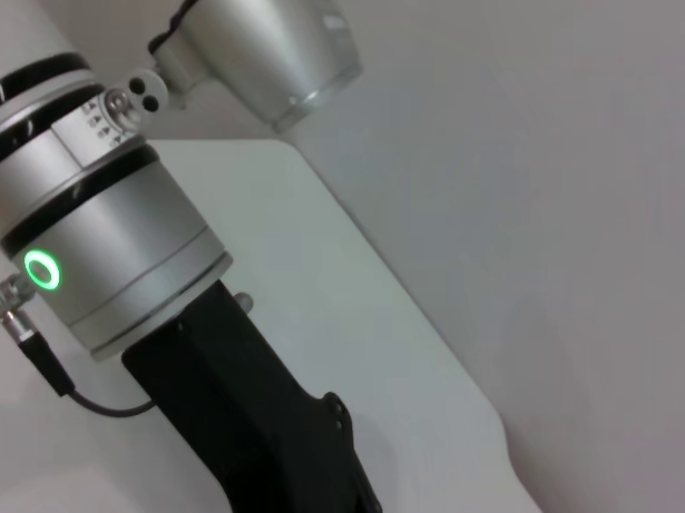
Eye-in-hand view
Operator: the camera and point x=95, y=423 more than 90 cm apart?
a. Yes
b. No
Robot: b
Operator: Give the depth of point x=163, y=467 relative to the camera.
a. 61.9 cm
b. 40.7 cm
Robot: b
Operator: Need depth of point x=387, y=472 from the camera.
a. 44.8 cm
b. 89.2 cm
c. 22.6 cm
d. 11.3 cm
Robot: a
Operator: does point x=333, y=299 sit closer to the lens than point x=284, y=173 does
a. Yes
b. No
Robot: a
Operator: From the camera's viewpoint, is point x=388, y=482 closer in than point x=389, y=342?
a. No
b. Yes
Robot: b
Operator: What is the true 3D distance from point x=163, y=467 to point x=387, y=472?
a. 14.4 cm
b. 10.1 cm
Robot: a
